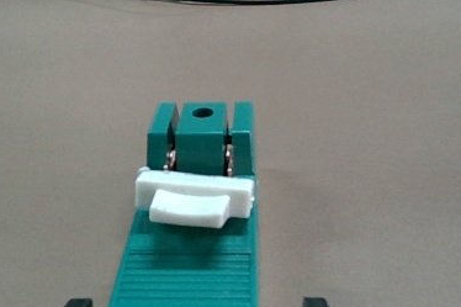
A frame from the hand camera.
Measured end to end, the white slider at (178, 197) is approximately 4 cm.
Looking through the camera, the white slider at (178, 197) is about 15 cm away.
